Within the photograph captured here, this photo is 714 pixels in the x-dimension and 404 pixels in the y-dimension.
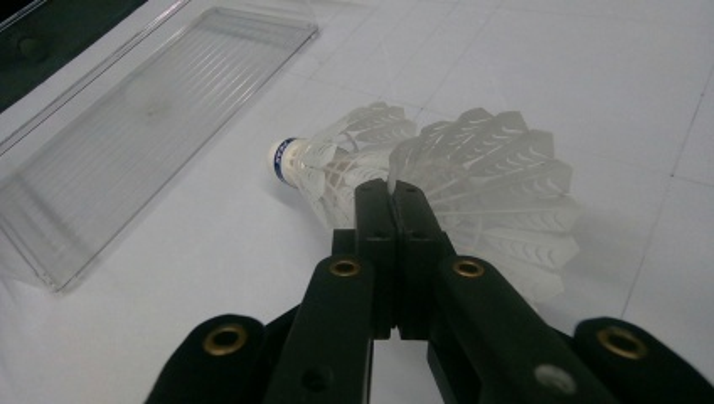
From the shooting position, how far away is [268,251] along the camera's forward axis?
0.19 metres

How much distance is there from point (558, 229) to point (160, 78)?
322 millimetres

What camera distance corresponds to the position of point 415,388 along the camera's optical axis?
136 mm

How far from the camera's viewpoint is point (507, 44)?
0.22 metres

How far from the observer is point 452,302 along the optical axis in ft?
0.22

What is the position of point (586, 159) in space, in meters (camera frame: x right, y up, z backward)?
(0.107, 0.020, -0.168)

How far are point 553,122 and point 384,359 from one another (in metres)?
0.14

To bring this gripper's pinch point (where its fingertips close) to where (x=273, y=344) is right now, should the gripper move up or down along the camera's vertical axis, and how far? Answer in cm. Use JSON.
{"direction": "down", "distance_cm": 1.8}

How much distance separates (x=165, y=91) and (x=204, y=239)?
0.16 meters

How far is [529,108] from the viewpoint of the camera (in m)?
0.19

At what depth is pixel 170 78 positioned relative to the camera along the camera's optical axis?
30.5cm

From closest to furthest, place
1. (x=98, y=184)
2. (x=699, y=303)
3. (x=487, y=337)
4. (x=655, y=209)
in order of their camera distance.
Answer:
(x=487, y=337), (x=699, y=303), (x=655, y=209), (x=98, y=184)

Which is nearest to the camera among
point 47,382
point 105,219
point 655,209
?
point 655,209

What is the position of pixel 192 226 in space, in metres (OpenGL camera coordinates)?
(-0.094, -0.014, -0.209)

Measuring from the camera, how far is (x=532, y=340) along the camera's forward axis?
0.05 m

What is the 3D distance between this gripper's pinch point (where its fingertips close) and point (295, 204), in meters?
0.10

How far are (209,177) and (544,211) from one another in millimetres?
187

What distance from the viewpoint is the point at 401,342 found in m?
0.15

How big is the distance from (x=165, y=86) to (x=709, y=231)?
35.0 centimetres

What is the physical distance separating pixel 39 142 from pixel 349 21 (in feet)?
0.91

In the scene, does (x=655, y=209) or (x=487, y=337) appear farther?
(x=655, y=209)

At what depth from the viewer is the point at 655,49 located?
0.632 ft

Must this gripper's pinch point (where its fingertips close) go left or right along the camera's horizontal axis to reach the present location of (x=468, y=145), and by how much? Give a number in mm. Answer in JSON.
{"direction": "right", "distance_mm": 33}

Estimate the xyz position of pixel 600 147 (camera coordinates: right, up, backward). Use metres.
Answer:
(0.114, 0.025, -0.170)

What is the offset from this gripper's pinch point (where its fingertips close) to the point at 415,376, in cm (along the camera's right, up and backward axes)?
(1.3, -6.0, -2.6)

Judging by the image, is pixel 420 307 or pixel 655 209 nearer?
pixel 420 307
